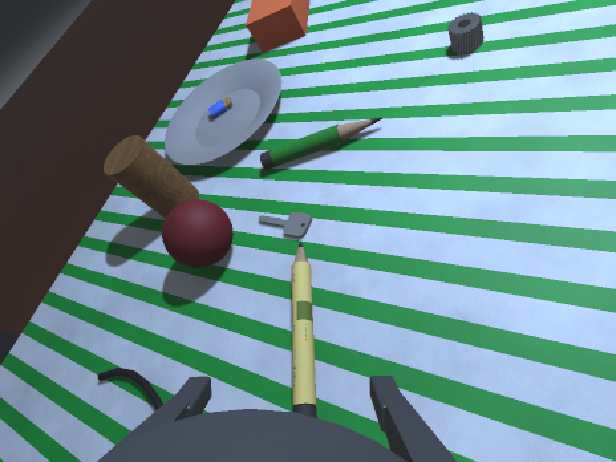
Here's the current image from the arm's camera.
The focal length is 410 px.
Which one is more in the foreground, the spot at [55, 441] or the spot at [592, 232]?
The spot at [592, 232]
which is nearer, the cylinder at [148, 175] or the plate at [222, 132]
The cylinder
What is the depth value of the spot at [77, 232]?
2.154 m
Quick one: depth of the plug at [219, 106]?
0.459 m
